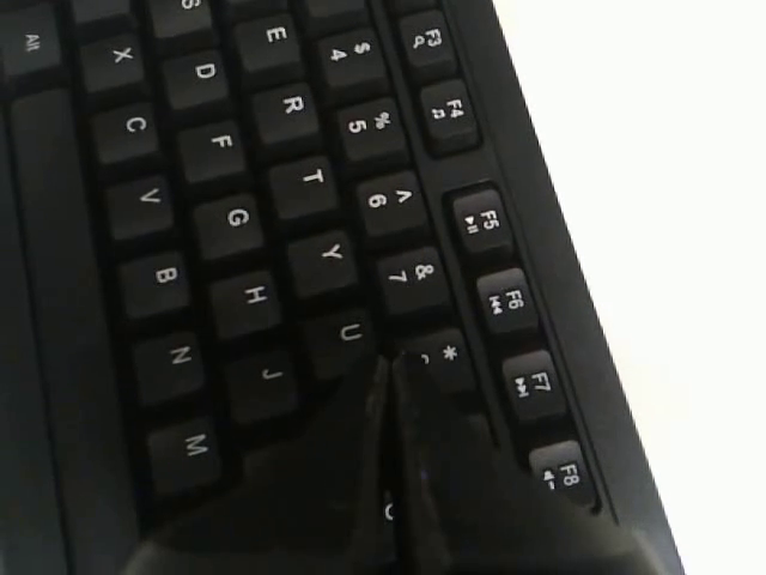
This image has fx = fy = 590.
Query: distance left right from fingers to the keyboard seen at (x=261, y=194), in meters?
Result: left by 0.030
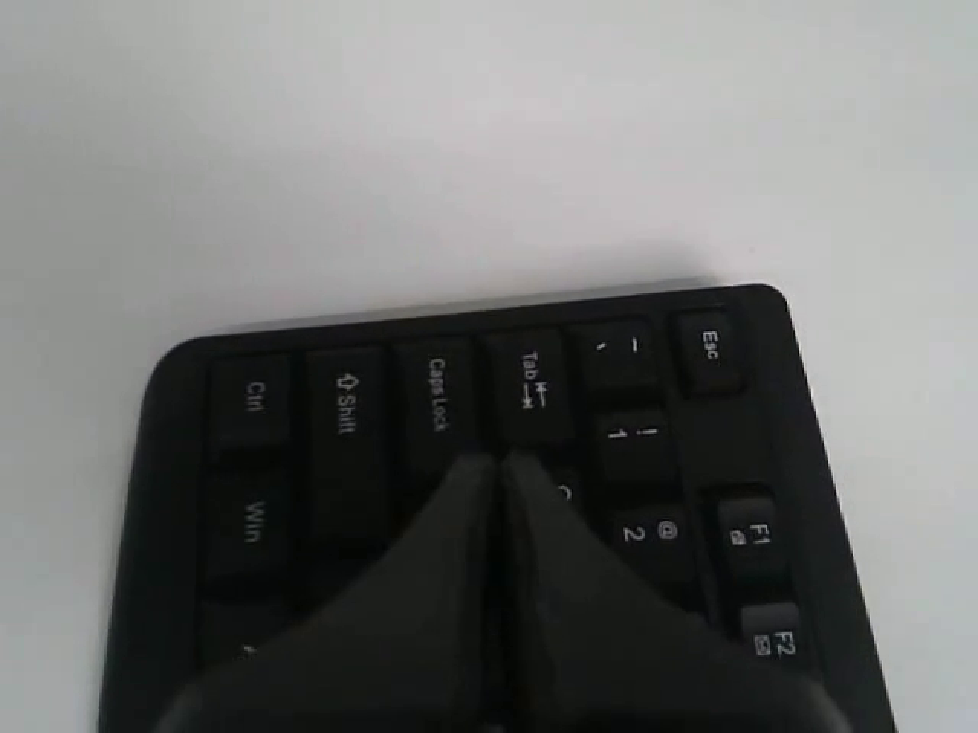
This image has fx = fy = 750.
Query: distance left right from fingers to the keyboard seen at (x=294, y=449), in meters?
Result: left by 0.040
